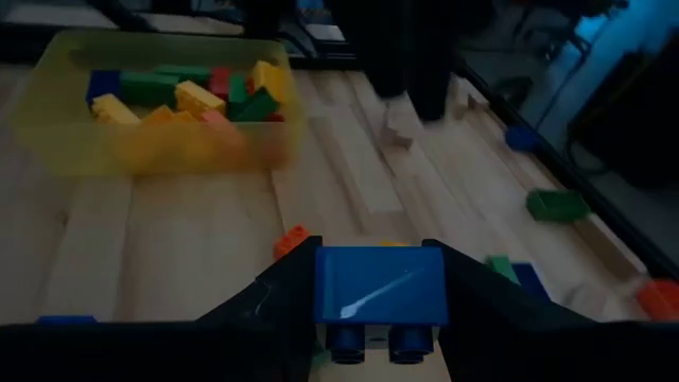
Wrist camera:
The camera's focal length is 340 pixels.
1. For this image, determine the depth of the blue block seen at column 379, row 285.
8.3 cm.
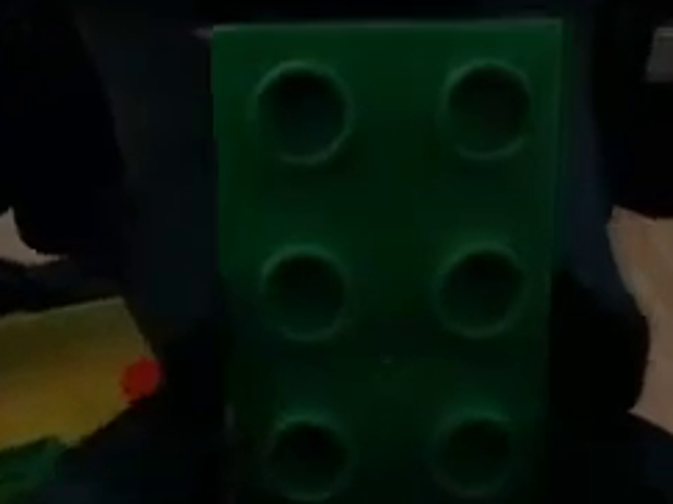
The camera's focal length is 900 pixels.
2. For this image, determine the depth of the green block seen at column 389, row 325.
8.9 cm.
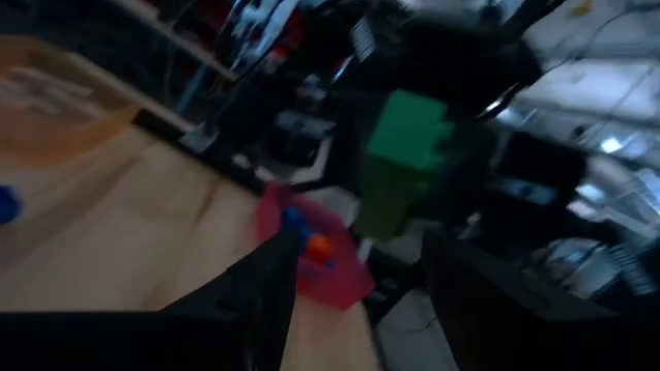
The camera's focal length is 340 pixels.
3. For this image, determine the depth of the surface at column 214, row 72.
320.6 cm.
